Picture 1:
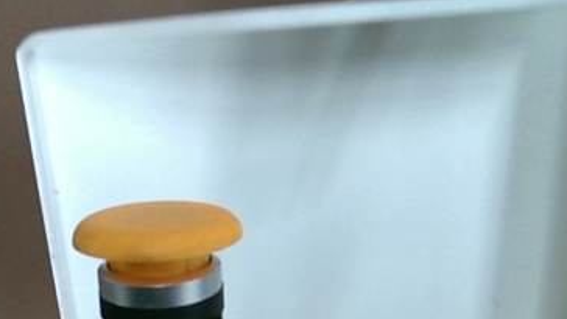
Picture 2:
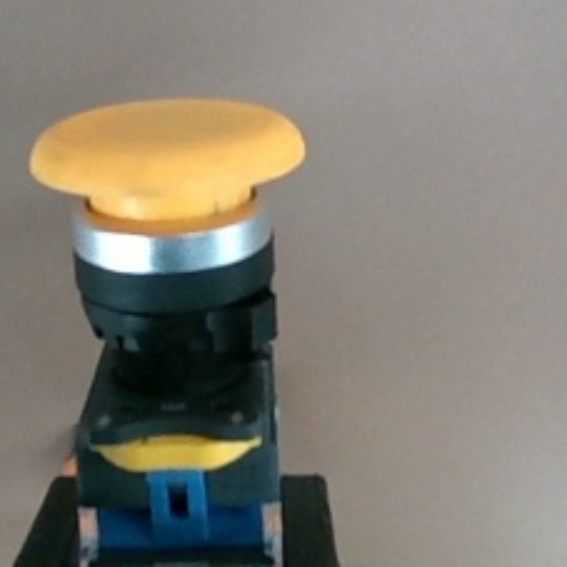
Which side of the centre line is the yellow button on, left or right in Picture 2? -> Left
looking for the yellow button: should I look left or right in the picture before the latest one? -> Left
